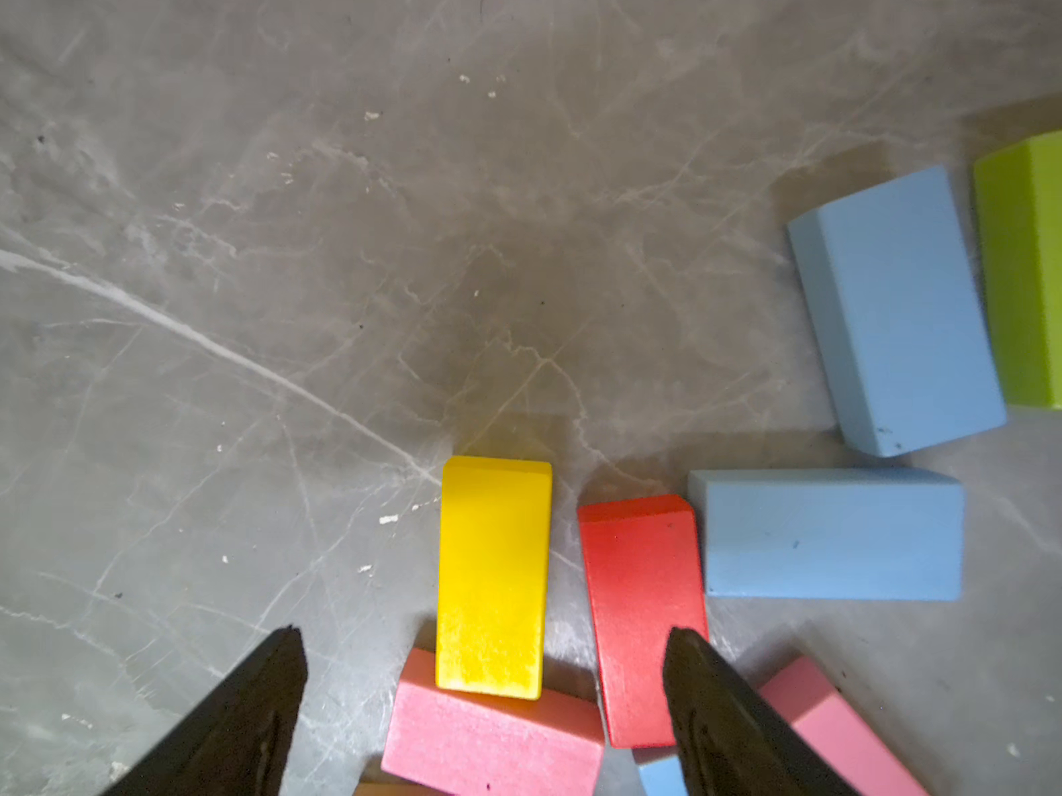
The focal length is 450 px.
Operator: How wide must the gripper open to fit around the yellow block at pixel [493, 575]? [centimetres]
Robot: 3.1cm
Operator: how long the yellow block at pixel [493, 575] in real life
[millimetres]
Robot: 65mm
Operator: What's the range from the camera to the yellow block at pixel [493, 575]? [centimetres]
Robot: 13.0cm
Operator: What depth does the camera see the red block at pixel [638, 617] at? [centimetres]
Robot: 12.5cm
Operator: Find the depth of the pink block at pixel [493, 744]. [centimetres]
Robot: 13.3cm
